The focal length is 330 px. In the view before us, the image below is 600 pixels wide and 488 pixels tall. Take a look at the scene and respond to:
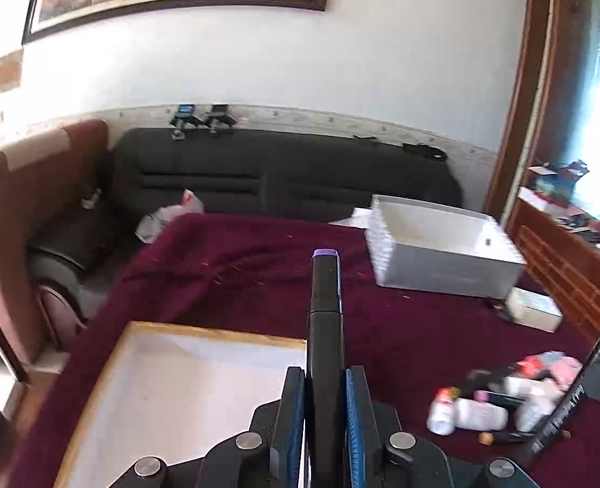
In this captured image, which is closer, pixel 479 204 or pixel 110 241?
pixel 110 241

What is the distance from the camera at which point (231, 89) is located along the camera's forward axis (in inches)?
59.86

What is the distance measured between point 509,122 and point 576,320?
1076mm

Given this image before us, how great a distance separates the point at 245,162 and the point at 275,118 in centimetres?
33.4

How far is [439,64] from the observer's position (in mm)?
1483

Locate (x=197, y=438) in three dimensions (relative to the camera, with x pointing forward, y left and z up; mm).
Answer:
(261, 101, -179)

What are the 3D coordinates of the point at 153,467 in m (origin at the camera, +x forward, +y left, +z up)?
(0.059, 0.036, -0.051)

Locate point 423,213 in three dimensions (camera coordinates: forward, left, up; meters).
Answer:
(0.650, -0.254, 0.069)

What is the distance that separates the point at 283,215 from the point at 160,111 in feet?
2.898

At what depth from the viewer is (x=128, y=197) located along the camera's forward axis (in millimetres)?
1383

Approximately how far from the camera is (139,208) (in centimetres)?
138.1

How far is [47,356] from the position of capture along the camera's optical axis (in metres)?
1.094

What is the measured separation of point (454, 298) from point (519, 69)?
1.535 m

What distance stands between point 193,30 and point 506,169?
5.798 feet

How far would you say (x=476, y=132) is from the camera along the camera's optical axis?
1.652 meters

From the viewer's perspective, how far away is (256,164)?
145.3cm

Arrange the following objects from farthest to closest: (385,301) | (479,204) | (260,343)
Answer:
(479,204)
(385,301)
(260,343)

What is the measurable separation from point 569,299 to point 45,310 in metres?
2.069

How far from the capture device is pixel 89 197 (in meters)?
1.304

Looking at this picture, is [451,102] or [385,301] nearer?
[385,301]

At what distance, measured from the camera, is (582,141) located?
1094 millimetres

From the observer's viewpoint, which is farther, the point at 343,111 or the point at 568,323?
the point at 343,111

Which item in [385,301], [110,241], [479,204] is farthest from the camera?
[479,204]
